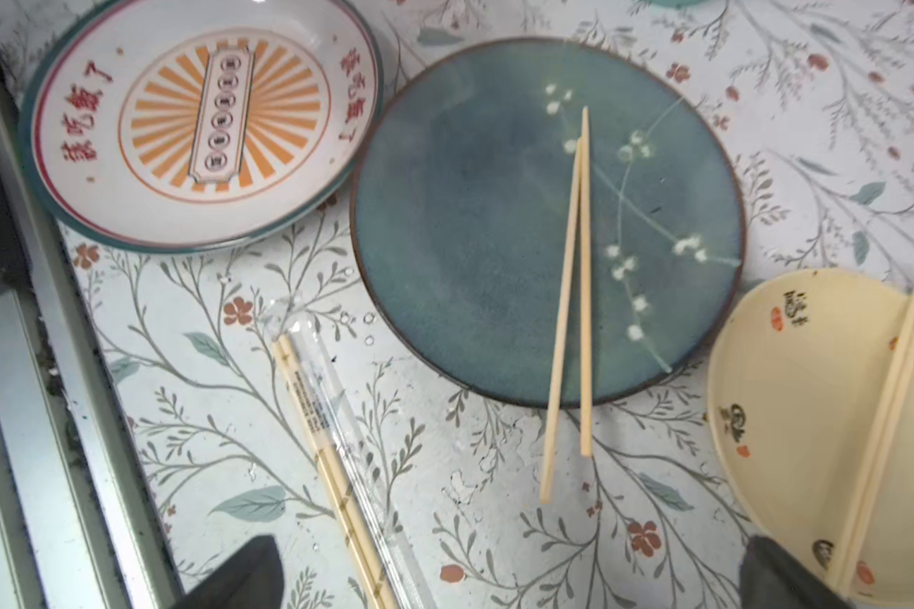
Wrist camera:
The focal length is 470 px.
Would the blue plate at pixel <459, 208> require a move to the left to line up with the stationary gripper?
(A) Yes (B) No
(B) No
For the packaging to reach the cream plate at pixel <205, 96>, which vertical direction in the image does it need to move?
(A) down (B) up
(B) up
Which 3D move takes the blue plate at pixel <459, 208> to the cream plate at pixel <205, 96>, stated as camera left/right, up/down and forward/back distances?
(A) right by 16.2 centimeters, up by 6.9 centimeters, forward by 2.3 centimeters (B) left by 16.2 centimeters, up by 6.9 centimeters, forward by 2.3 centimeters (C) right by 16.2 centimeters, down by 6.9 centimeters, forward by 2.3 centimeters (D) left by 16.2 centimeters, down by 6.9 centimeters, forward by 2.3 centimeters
(B) left by 16.2 centimeters, up by 6.9 centimeters, forward by 2.3 centimeters
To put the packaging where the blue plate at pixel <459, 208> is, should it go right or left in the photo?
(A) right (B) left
(A) right
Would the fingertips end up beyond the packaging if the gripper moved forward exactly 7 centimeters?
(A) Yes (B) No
(B) No
